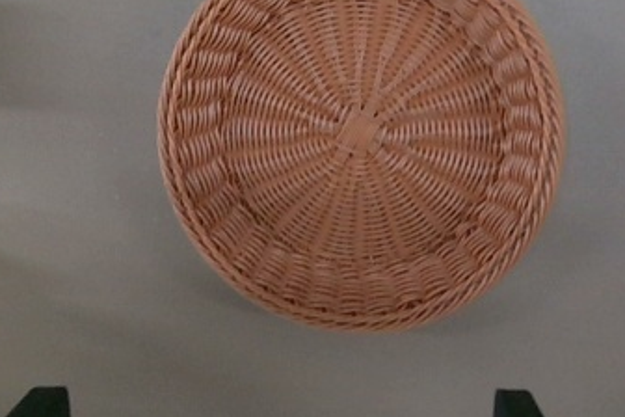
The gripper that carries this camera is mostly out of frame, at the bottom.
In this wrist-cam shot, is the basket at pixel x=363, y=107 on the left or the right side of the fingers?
right
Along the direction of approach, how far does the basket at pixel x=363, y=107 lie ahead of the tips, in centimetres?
40.4
